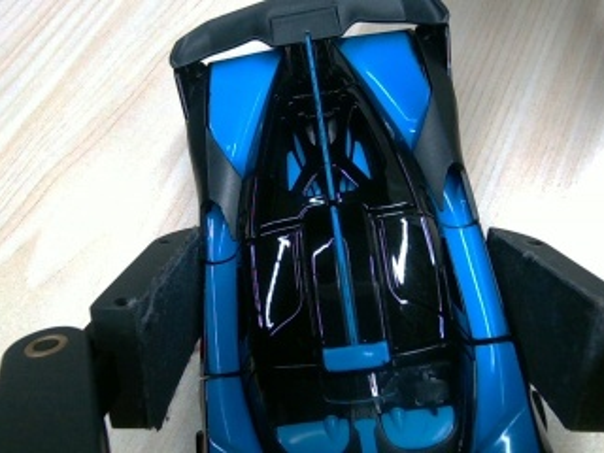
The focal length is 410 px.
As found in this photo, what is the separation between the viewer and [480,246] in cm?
8.3

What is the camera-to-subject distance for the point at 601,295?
0.205ft

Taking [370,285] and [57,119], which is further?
[57,119]

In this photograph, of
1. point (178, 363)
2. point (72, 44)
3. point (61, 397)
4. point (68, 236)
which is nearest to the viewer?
point (61, 397)

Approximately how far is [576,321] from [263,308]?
0.055 meters

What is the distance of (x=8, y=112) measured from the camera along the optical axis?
0.483 feet

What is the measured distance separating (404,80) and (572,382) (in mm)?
66

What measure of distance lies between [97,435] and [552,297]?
7.1 centimetres

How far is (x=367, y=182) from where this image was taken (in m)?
0.087

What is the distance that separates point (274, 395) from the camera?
78 millimetres

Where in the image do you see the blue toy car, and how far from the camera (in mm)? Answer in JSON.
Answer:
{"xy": [336, 274], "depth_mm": 81}

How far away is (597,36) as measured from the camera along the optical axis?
128mm

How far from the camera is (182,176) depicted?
12.9cm

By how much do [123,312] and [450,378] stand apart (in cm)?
5.9

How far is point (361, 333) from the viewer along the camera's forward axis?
7.8 cm

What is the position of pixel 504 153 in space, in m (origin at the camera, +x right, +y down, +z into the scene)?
(0.059, -0.021, 0.119)

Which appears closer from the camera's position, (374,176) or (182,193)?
(374,176)

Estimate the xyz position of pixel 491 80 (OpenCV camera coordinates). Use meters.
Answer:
(0.060, -0.046, 0.128)
